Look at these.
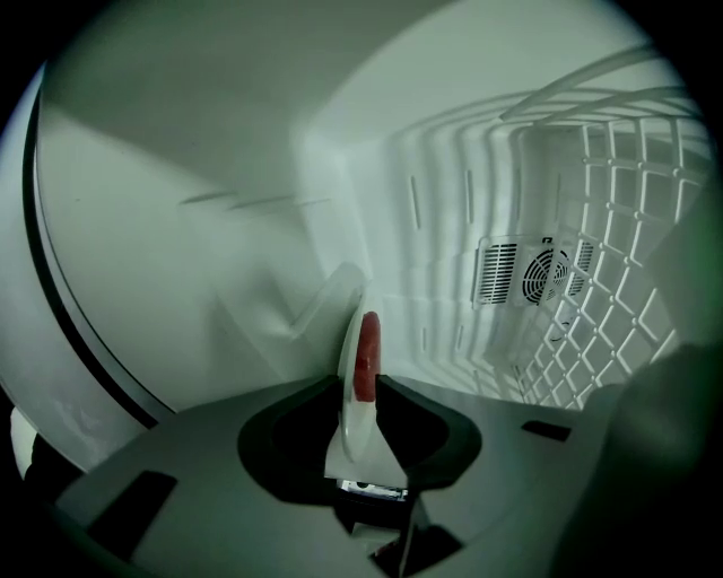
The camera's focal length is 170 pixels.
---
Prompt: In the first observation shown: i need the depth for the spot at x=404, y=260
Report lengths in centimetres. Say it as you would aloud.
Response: Twenty-one centimetres

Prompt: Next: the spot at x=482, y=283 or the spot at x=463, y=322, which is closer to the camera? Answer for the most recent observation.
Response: The spot at x=482, y=283

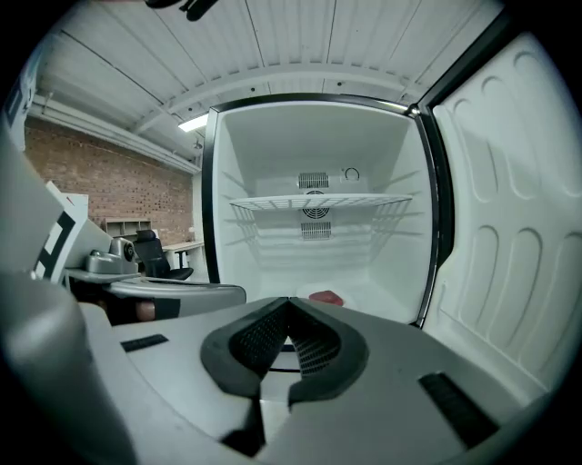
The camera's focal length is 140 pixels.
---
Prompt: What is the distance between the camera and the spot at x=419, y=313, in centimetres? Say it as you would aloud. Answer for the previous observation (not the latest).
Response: Twenty-four centimetres

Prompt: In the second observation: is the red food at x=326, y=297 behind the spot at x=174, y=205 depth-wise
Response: No

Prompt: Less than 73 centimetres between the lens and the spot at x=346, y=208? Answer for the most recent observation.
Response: Yes

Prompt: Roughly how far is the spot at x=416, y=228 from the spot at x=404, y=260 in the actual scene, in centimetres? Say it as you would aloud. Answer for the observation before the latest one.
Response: Four centimetres

